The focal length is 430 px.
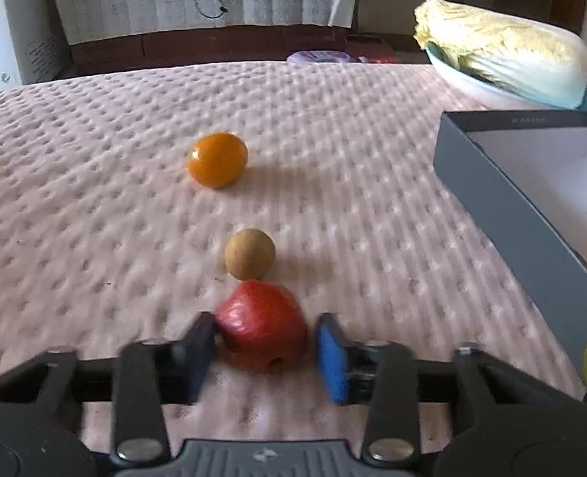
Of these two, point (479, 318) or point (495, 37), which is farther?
point (495, 37)

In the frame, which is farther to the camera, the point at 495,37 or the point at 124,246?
the point at 495,37

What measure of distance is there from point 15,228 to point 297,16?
1.543m

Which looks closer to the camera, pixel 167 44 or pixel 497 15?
pixel 497 15

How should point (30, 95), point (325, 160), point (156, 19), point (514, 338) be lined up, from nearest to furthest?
point (514, 338)
point (325, 160)
point (30, 95)
point (156, 19)

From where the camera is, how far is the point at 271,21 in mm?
1493

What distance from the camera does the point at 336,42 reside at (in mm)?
1573

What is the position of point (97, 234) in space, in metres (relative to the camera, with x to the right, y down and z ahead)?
(-0.109, -0.002, 0.219)

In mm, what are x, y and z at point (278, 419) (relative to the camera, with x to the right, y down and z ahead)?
(-5, 67, 148)

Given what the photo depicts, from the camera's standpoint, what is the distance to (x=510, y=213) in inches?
7.76

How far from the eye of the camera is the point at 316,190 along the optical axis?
0.253 meters

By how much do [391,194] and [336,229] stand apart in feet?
0.156

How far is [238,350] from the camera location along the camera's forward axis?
5.76 inches

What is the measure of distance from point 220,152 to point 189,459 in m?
0.205

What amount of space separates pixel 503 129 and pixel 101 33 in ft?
5.529

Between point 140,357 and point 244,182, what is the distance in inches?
6.95

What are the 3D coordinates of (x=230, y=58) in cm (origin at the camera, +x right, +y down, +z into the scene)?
(-24.3, -71.4, 157.7)

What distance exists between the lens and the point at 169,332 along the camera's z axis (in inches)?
6.89

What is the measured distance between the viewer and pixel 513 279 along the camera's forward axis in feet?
0.659

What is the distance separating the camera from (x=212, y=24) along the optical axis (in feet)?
4.820

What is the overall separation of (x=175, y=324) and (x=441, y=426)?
118 mm

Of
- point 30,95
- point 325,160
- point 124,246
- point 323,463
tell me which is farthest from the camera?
point 30,95

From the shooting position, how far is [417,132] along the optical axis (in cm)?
31.4
